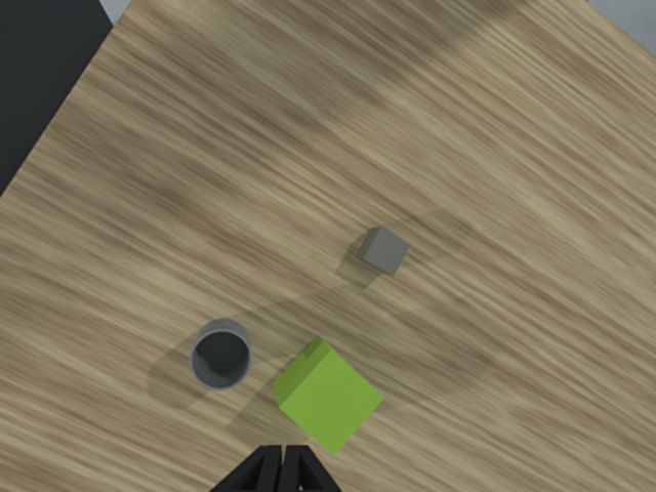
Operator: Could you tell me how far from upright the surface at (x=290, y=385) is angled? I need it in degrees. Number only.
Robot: 1
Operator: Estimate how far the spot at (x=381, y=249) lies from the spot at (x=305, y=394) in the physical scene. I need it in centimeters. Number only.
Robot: 9.5
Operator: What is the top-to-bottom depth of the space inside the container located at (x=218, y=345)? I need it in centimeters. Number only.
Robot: 3.1
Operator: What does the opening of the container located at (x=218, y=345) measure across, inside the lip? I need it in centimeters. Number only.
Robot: 3.1
